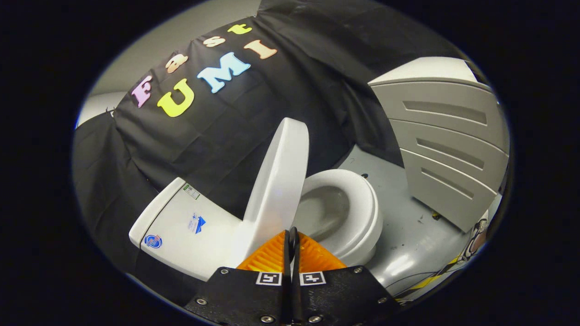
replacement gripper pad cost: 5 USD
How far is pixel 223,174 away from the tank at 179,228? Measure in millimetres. 772 mm
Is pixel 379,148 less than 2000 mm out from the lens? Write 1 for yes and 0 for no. 1
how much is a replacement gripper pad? 5 USD
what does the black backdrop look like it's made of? It looks like fabric, since it hangs with folds and wrinkles.
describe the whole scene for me A fisheye view shows a white toilet with its lid up, in front of a black cloth backdrop with colorful letters on it. A grey unit with slotted fronts stands on the right, on a grey floor. The gripper's orange-and-black fingers with printed markers poke in at the bottom.
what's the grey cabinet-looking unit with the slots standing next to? It's standing next to the toilet, off to the right of it.
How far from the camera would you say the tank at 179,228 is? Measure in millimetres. 293 mm
